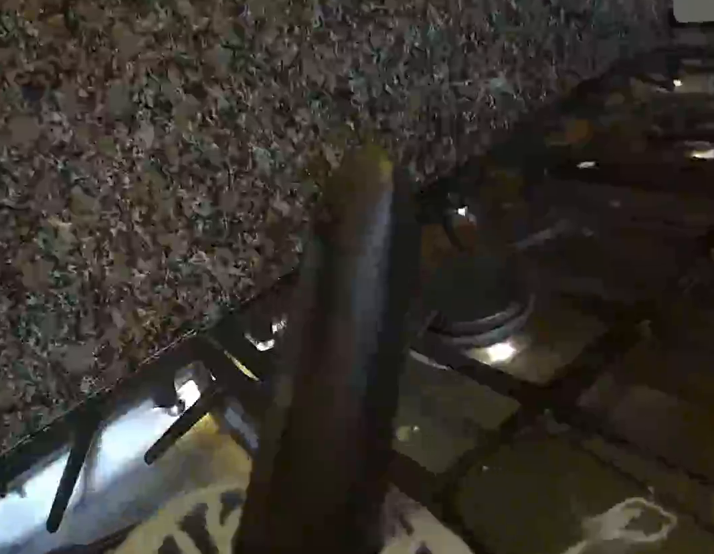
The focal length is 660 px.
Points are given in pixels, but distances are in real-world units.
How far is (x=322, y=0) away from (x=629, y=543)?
19.73 inches

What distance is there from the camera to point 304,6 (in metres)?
0.516

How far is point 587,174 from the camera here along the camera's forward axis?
493 millimetres

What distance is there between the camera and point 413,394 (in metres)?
0.347

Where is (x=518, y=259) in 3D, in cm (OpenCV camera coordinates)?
(10.6, -1.2, 43.2)

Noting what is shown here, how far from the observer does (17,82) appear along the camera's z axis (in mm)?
400

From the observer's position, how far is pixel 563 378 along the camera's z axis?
31.2 cm

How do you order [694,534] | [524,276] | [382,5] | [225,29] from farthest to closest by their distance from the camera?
[382,5], [225,29], [524,276], [694,534]

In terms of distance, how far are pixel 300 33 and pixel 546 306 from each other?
0.969ft

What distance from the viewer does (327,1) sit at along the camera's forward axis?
52.9cm

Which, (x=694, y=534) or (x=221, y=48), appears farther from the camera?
(x=221, y=48)

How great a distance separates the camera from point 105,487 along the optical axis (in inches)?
13.60

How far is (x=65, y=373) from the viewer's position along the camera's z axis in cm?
46.1

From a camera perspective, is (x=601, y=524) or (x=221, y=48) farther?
(x=221, y=48)

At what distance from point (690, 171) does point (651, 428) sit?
233 mm

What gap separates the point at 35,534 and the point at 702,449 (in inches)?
13.25

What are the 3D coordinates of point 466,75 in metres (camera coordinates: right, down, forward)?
(0.107, -0.195, 0.638)

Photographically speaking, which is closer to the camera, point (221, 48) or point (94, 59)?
point (94, 59)

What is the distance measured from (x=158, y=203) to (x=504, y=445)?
31.4 centimetres

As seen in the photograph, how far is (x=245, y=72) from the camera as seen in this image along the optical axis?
1.636 feet

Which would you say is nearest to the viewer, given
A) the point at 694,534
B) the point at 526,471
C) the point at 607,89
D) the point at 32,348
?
the point at 694,534

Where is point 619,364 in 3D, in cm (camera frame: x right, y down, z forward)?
(13.2, 4.3, 32.9)

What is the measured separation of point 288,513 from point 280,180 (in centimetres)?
46.3
